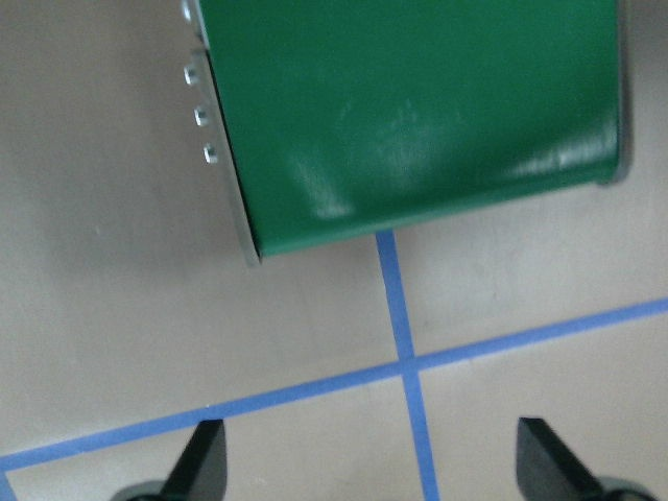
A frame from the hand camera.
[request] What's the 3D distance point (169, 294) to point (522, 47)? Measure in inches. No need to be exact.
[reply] 8 in.
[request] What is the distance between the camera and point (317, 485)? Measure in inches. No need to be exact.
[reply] 12 in.
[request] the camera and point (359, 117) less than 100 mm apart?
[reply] No.
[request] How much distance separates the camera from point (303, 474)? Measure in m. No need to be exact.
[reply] 0.29 m.
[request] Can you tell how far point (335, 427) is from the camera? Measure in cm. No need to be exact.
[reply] 29 cm.
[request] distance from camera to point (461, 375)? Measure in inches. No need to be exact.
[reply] 11 in.
